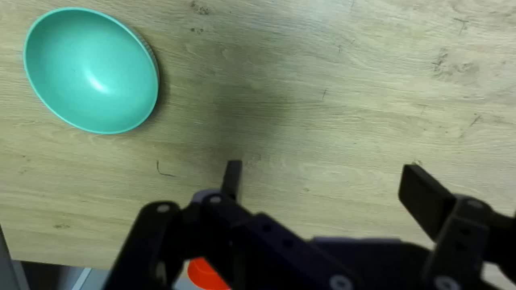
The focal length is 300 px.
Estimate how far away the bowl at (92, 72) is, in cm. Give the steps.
Real size ≈ 15.9 cm
Opposite edges: (55, 114), (125, 26)
Apparent size = √((125 - 55)² + (114 - 26)²) = 112 px
Distance = focal length × real size / apparent size = 300 × 15.9 / 112 = 42.6 cm
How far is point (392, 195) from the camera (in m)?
0.533
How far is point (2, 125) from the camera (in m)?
0.454
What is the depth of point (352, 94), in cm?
43.6
